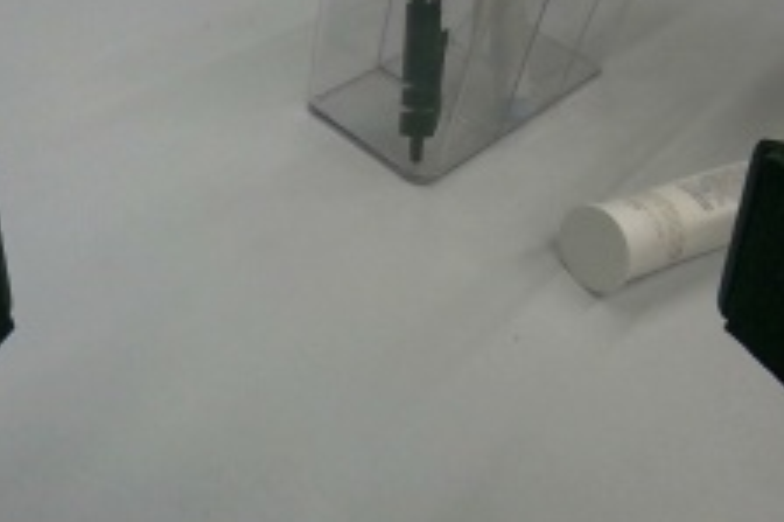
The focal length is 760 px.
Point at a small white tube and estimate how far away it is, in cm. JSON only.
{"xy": [631, 236], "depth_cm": 21.4}
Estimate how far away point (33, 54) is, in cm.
29.5
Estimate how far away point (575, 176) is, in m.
0.27
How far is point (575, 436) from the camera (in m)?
0.19
